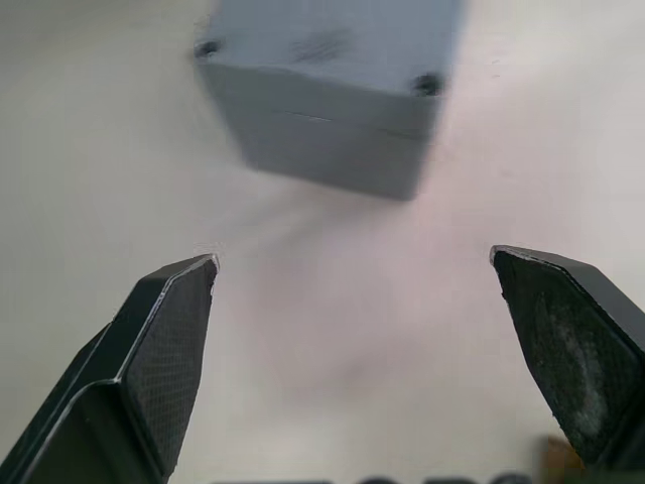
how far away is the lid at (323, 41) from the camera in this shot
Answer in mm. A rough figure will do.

About 115 mm.

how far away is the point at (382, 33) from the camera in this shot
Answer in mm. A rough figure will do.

About 114 mm.

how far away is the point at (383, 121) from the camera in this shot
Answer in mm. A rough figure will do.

About 115 mm.

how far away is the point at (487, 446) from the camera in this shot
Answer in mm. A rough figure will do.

About 104 mm.

